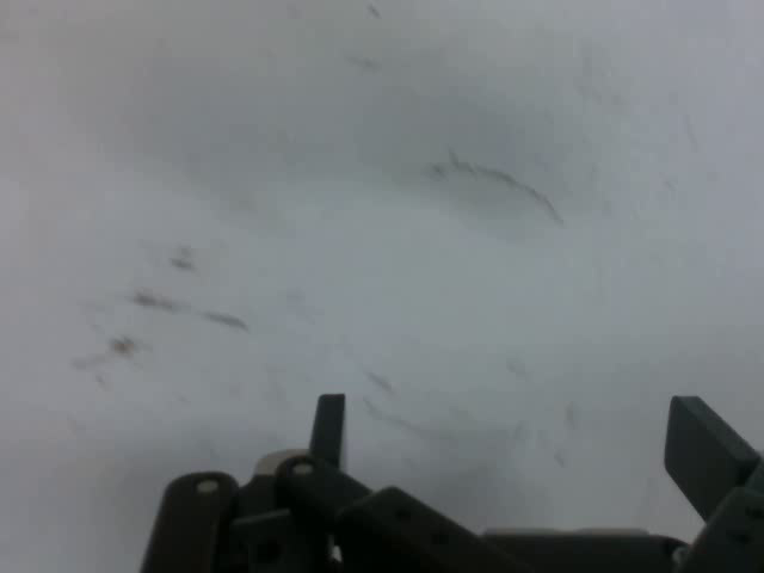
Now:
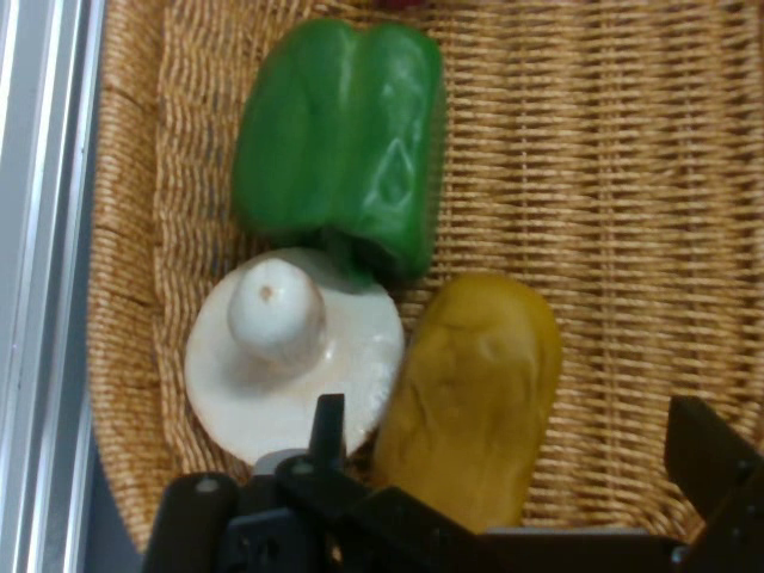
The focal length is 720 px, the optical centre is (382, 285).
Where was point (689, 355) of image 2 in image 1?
out of view
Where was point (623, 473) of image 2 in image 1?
out of view
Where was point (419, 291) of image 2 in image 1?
out of view
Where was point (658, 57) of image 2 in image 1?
out of view
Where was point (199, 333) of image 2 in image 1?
out of view
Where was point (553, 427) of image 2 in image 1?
out of view
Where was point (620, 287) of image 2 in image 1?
out of view
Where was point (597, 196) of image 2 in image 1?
out of view
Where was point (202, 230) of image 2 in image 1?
out of view
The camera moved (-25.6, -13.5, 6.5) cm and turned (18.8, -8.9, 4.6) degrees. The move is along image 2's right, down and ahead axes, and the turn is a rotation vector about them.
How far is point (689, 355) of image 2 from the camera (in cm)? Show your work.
Same point in image 1: out of view, so can't triangulate
Depth by eye ≈ 24.8 cm
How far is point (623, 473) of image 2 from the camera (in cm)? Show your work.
Same point in image 1: out of view, so can't triangulate
Depth by eye ≈ 24.6 cm
